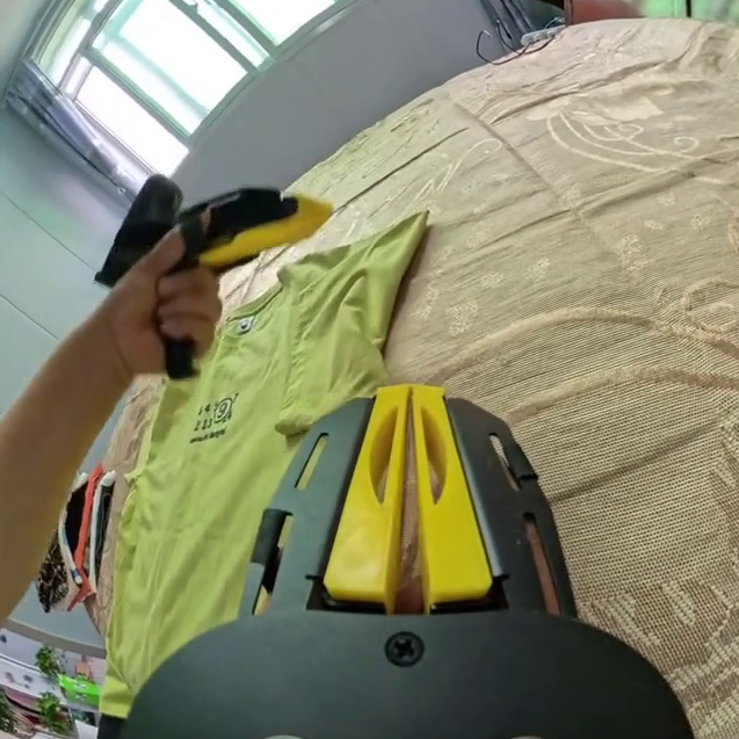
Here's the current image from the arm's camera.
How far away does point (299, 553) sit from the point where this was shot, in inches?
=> It's about 2.5 inches away.
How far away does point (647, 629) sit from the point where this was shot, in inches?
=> It's about 2.8 inches away.
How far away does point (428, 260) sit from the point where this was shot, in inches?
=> It's about 12.6 inches away.
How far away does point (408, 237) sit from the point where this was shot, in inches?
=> It's about 13.6 inches away.
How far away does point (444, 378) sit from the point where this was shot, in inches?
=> It's about 8.7 inches away.
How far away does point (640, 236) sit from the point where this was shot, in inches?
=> It's about 7.0 inches away.
